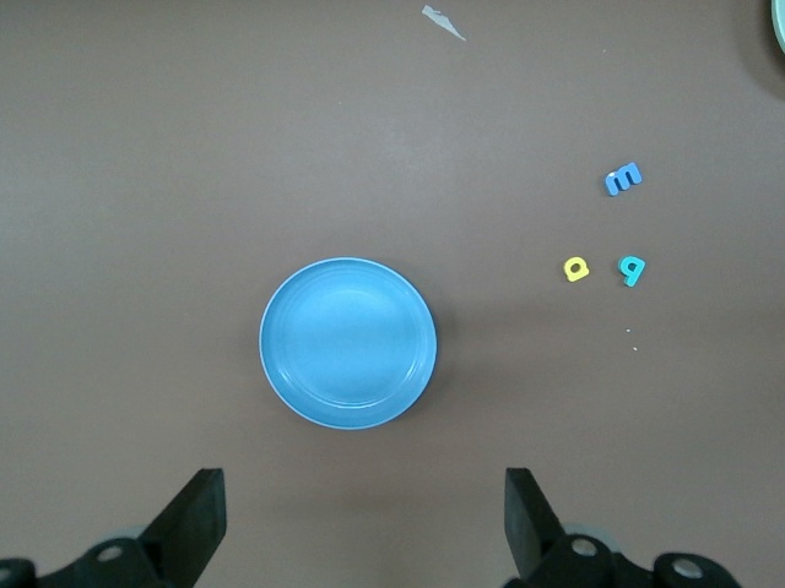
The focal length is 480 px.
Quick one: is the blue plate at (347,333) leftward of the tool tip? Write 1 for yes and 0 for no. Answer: 1
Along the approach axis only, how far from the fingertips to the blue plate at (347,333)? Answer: About 381 millimetres, forward only.
